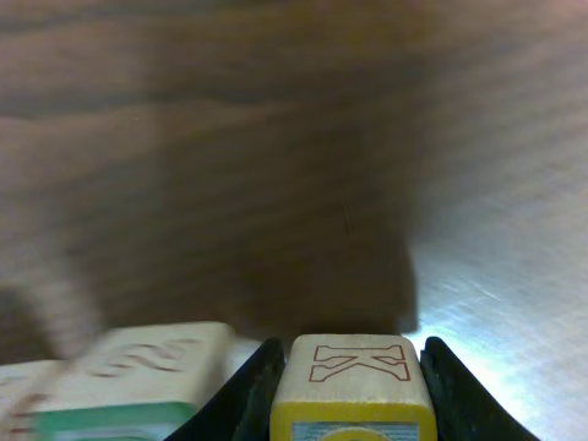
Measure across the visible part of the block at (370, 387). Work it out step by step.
Physical span ≈ 2.9 cm
Opposite edges: (278, 387), (425, 387)
Span in the image = 425 - 278 = 147 px
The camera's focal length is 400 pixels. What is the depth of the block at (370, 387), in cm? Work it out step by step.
Depth = focal length * physical span / span in the image = 400 * 2.9 / 147 = 7.9 cm
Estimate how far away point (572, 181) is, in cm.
9.7
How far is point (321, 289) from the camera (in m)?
0.10
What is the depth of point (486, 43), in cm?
8.8
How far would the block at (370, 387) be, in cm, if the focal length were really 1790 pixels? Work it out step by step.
Depth = focal length * physical span / span in the image = 1790 * 2.9 / 147 = 35.3 cm
